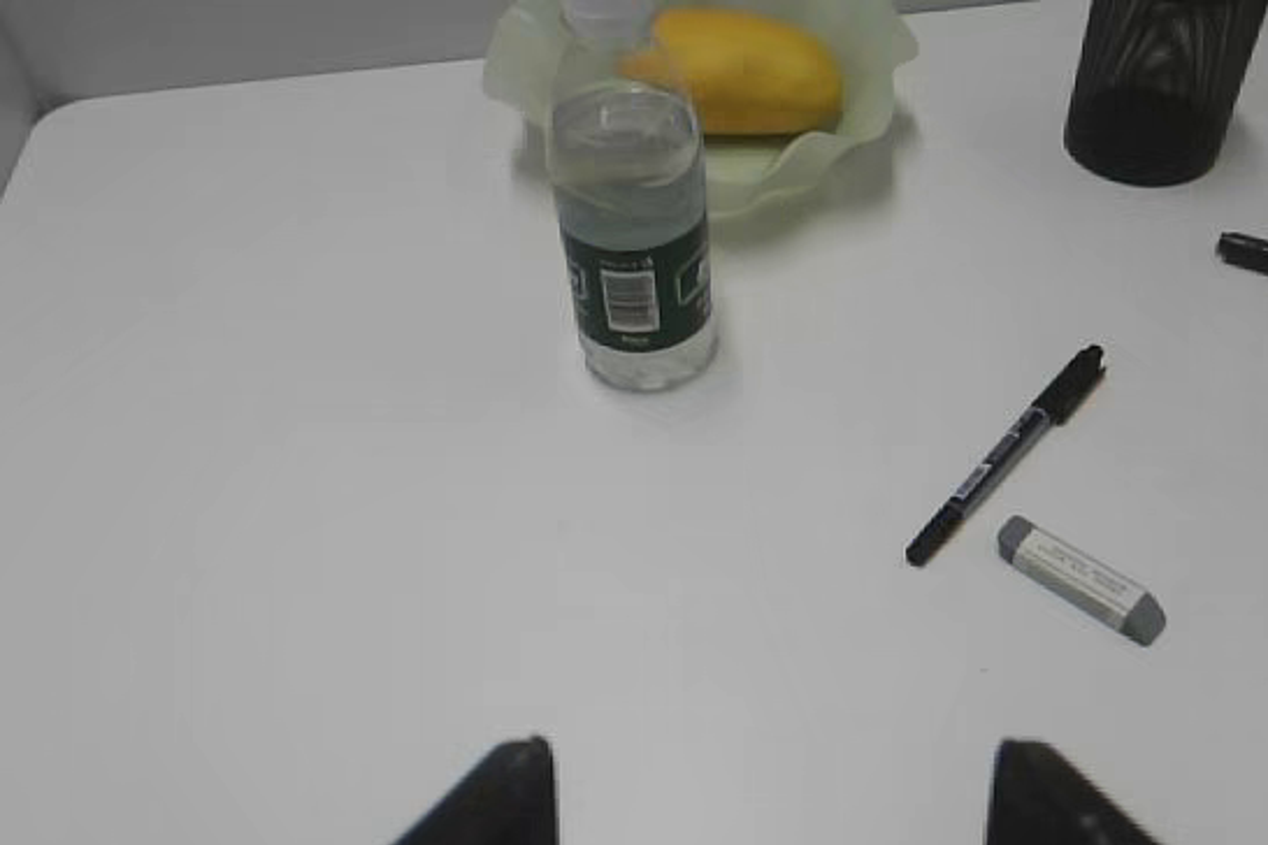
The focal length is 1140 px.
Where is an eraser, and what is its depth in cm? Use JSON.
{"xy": [1081, 579], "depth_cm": 41.2}
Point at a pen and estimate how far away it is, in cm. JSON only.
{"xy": [1004, 453], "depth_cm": 45.6}
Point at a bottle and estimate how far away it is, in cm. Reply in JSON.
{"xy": [632, 233], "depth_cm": 42.9}
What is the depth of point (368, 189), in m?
0.596
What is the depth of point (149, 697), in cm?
40.3
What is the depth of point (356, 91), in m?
0.657
